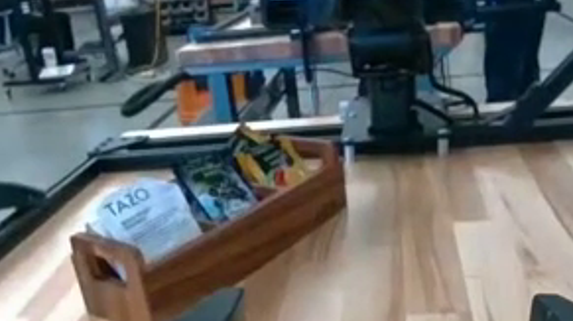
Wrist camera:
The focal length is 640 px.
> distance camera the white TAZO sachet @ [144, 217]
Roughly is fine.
roughly 457 millimeters
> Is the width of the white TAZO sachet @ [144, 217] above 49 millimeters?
yes
